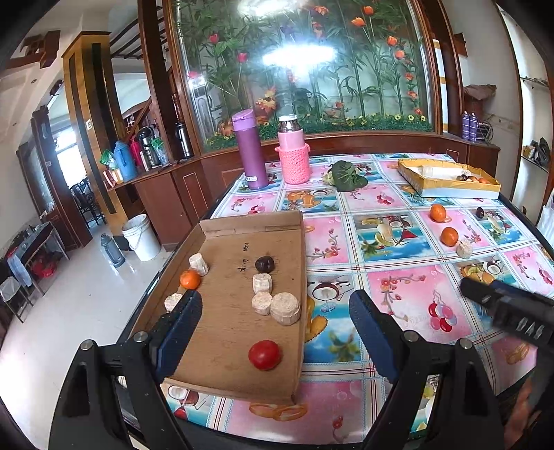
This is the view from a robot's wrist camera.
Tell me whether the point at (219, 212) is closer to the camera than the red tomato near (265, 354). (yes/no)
No
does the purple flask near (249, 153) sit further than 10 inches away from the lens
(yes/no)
Yes
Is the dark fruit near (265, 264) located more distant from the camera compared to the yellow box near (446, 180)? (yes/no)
No
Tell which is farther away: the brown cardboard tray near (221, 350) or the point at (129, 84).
point at (129, 84)
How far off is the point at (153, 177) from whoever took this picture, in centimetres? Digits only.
138.2
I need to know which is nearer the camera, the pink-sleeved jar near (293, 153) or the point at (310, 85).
pink-sleeved jar near (293, 153)
